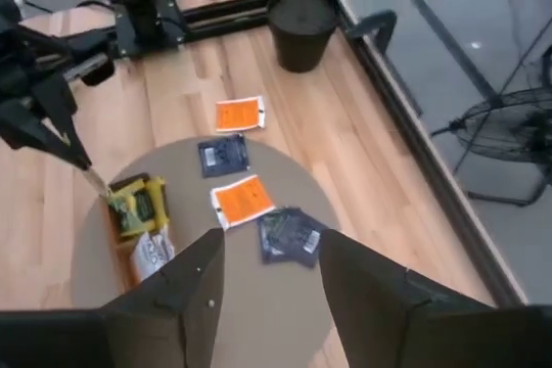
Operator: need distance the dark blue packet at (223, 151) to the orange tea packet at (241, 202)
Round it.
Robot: 9 cm
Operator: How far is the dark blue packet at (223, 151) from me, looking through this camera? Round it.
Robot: 52 cm
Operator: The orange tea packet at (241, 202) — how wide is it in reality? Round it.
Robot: 8 cm
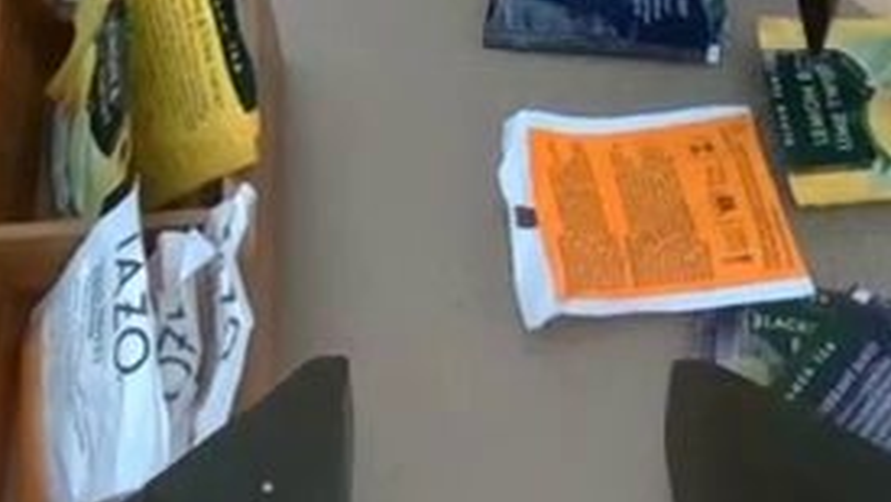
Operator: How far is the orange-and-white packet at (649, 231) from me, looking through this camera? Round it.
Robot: 30 cm
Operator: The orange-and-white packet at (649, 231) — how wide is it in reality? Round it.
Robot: 8 cm
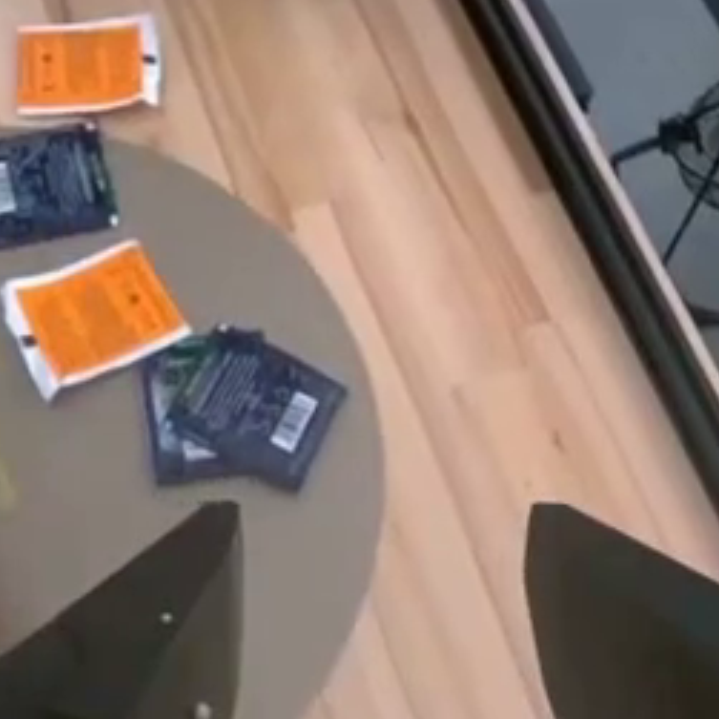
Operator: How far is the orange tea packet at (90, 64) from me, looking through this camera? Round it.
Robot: 53 cm
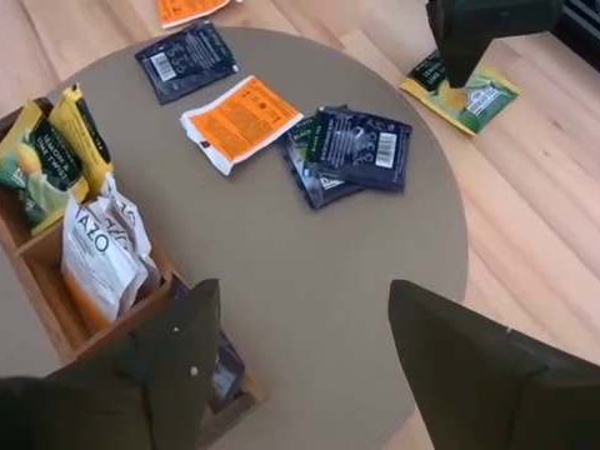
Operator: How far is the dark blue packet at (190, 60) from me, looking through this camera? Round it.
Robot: 35 cm
